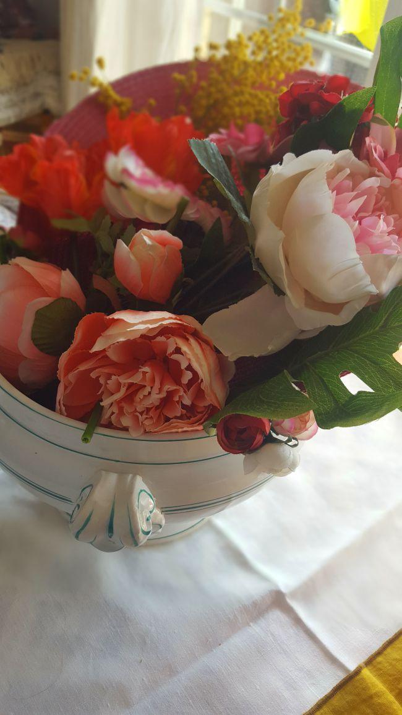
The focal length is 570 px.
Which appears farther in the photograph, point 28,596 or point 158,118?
point 158,118

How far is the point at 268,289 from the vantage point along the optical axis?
249 mm

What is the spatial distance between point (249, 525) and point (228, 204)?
21 centimetres

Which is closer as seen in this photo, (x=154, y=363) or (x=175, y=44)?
(x=154, y=363)

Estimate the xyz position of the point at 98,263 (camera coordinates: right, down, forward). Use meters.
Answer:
(-0.06, -0.05, 0.30)

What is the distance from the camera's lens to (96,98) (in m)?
0.70

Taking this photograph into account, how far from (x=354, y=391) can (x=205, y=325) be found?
299mm

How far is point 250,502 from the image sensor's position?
403 millimetres

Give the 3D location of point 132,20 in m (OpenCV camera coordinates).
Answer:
(-0.13, -0.64, 1.07)

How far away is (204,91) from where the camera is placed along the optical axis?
2.02ft

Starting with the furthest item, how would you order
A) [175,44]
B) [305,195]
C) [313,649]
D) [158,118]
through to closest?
[175,44]
[158,118]
[313,649]
[305,195]

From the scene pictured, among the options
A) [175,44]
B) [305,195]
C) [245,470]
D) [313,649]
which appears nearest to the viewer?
[305,195]

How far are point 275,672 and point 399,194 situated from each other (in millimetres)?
253

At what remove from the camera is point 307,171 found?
0.23 meters

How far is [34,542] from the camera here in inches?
13.9

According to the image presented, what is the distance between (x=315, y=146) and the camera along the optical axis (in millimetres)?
280

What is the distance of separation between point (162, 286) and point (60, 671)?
205 mm

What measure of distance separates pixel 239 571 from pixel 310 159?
0.83 ft

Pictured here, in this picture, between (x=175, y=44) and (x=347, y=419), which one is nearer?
(x=347, y=419)

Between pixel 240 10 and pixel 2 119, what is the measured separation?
0.50 meters

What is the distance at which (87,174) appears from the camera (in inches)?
19.2

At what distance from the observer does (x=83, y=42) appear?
3.51 feet

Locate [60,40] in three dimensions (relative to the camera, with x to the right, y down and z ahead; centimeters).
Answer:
(-31, -70, 125)
